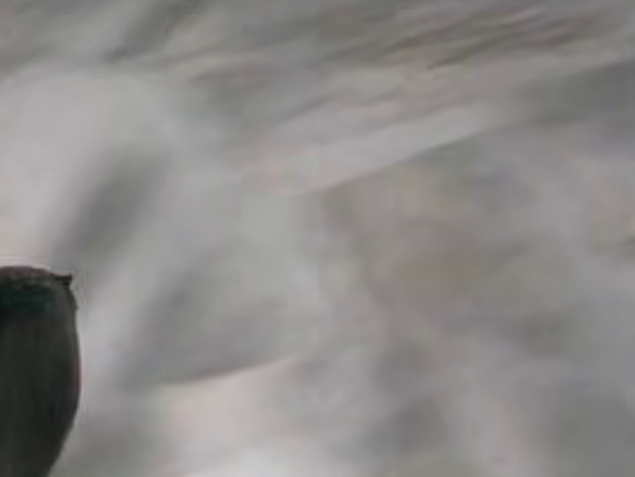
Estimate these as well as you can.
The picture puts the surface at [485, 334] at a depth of 1047 millimeters.
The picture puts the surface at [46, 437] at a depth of 94 millimeters.
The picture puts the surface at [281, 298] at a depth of 1118 millimeters.
